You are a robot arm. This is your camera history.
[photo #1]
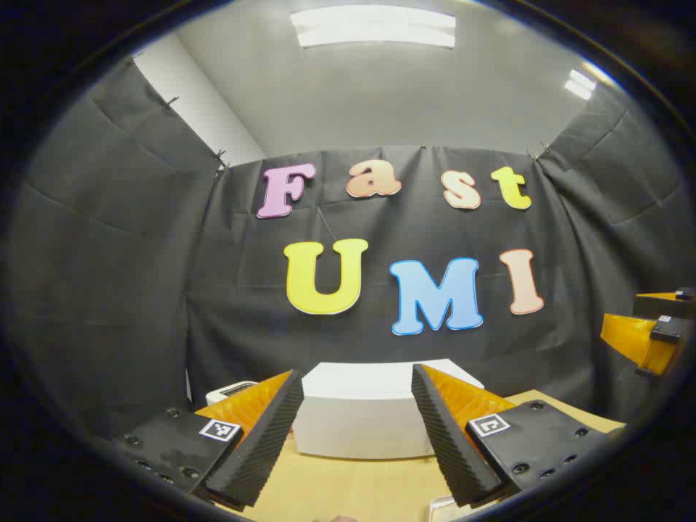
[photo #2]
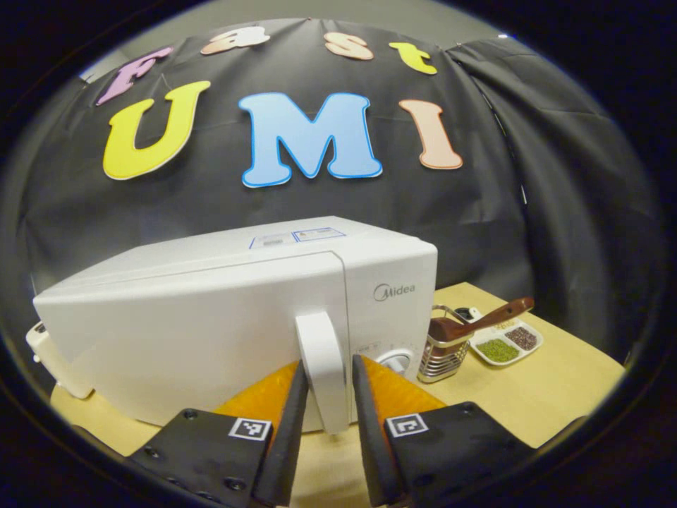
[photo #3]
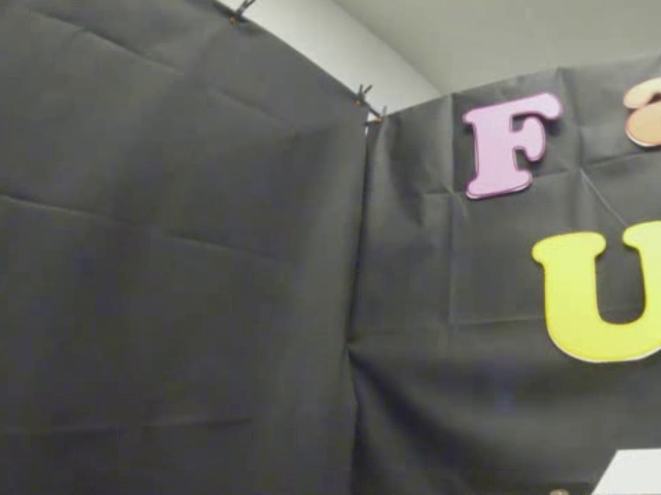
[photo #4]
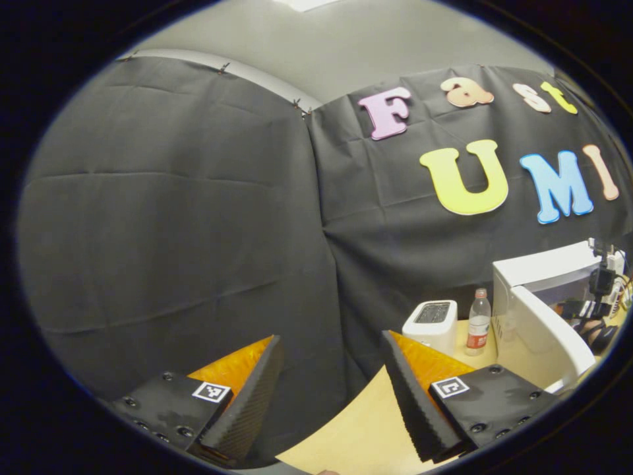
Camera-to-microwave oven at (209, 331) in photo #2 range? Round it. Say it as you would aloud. twelve centimetres
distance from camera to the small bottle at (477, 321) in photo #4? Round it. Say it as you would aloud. forty-three centimetres
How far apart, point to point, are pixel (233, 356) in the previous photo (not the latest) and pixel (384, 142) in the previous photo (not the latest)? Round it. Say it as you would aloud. ninety centimetres
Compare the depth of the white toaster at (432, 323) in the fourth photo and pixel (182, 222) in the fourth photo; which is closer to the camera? the white toaster at (432, 323) in the fourth photo
